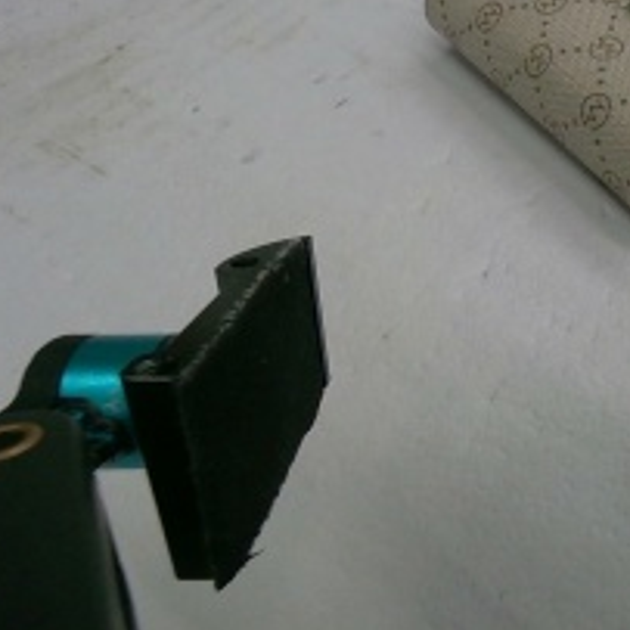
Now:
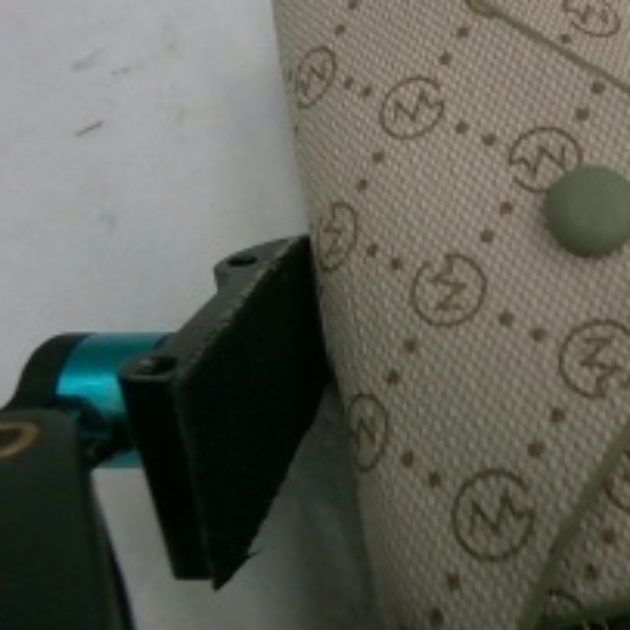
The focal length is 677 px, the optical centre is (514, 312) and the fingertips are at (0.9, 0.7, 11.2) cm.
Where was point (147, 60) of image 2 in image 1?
[354, 70]
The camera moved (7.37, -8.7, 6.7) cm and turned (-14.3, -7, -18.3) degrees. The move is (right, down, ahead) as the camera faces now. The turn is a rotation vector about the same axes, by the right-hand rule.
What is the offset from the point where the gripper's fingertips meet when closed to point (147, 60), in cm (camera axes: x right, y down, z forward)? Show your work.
Match in image 1: (354, 70)
Lens distortion: small
Corrected for the turn = (354, 70) rotated by (14.3, 7, 18.3) degrees = (545, -167)
Disparity in x = 545 - 147 = 398 px
Pixels from centre = 545 - 514 = 31 px
Depth = (focal length * move right - pixels from centre * move ahead) / disparity = (677 * 7.37 - 31 * 6.7) / 398 = (4989.49 - 207.7) / 398 = 4781.79 / 398 = 12.0 cm
Right of the camera = (x - centre x) * depth / focal length = (147 - 514) * 12.0 / 677 = -6.5 cm
Down from the camera = (y - centre y) * depth / focal length = (60 - 312) * 12.0 / 677 = -4.5 cm
Offset = (right, down, depth) - fingertips = (-6.5, -4.5, 12.0) - (0.9, 0.7, 11.2) = (-7.4, -5.2, 0.8) cm
If I closed now, would that point be between the fingertips? no
